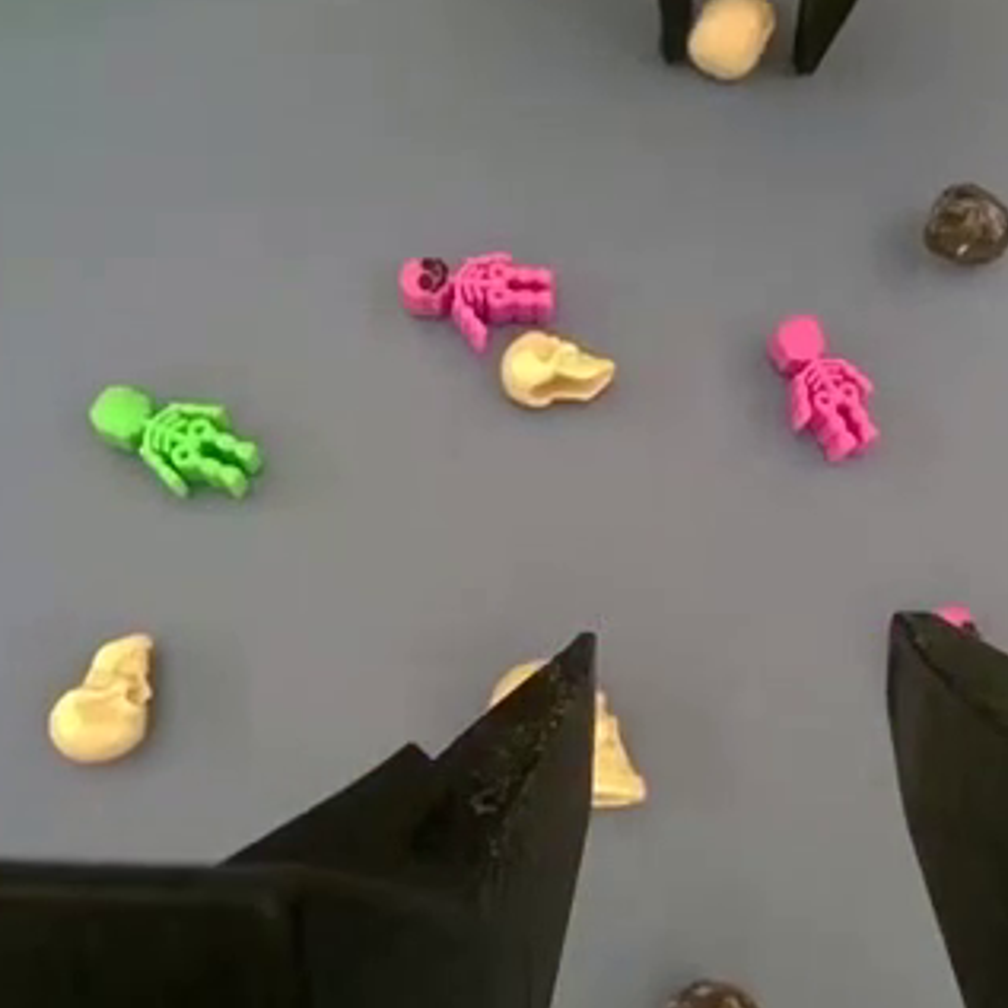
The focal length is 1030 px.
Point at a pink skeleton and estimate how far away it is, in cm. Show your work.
Pixel: (497, 294)
Opposite edges: (407, 308), (550, 296)
Apparent size = sqrt((550 - 407)^2 + (308 - 296)^2) = 144 px
Real size ≈ 3.2 cm
Distance from the camera = focal length * real size / apparent size = 1030 * 3.2 / 144 = 22.9 cm
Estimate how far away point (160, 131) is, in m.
0.248
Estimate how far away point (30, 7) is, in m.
0.257
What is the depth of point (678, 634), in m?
0.218
